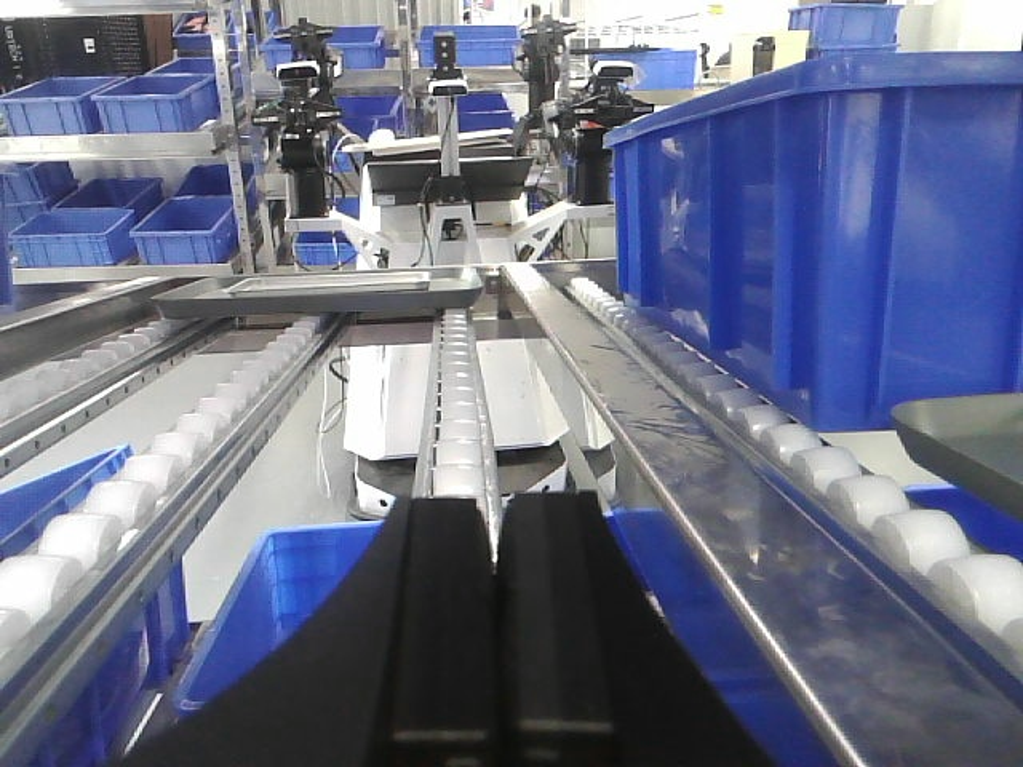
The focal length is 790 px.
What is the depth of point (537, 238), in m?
1.788
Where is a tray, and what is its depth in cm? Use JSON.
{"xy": [456, 286], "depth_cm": 83.9}
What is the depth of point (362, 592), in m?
0.092
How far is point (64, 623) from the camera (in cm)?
27.2
